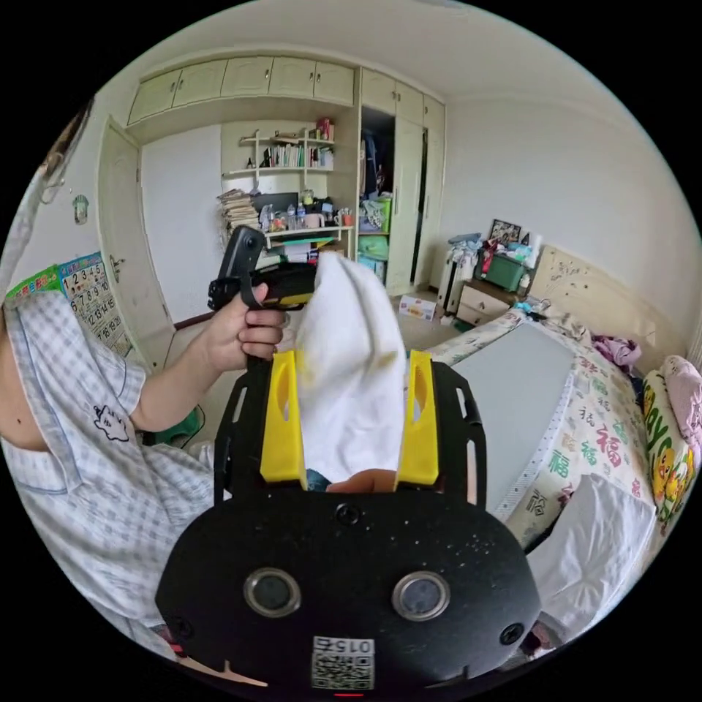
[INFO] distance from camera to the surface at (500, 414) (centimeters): 66
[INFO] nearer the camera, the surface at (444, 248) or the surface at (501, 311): surface at (501, 311)
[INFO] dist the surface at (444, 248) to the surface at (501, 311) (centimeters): 155
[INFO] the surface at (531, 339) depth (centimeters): 115
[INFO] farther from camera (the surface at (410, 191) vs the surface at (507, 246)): surface at (410, 191)
